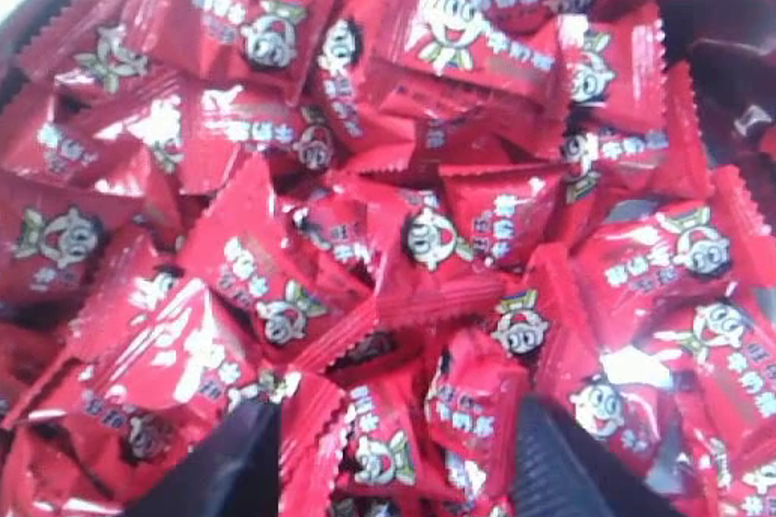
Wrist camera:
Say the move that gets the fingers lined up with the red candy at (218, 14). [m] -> 0.036 meters left, 0.064 meters up.
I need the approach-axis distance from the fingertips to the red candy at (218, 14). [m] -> Approx. 0.060 meters.
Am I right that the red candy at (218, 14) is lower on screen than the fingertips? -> No.
